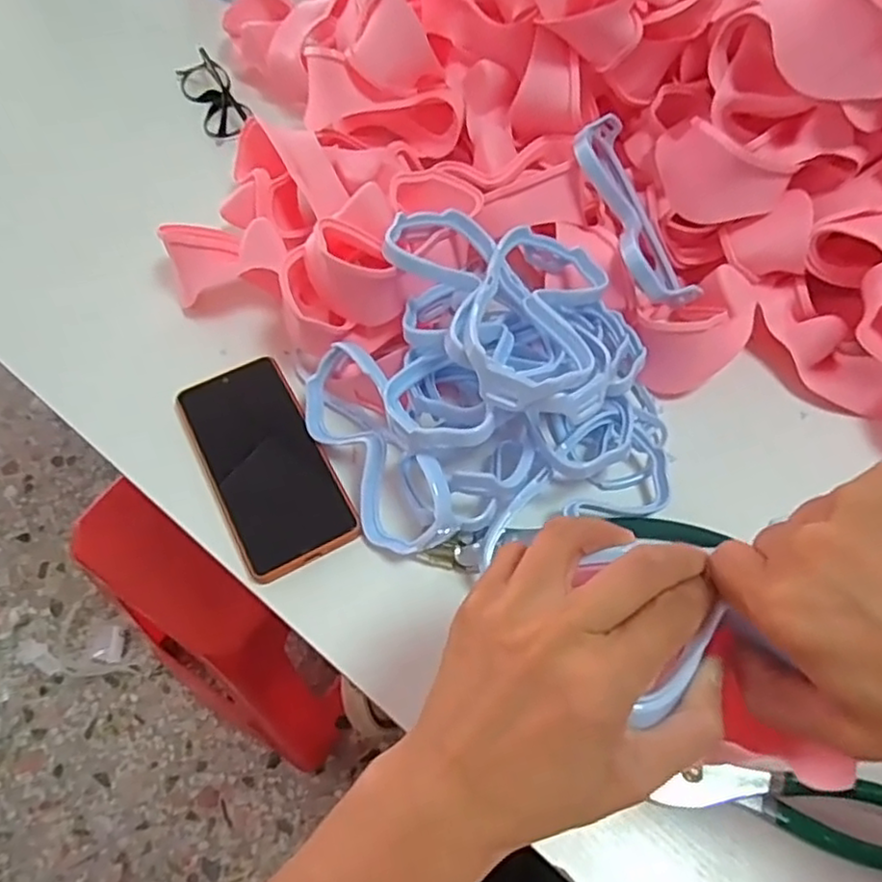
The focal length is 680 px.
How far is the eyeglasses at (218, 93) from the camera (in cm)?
68.3
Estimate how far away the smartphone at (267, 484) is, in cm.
47.5
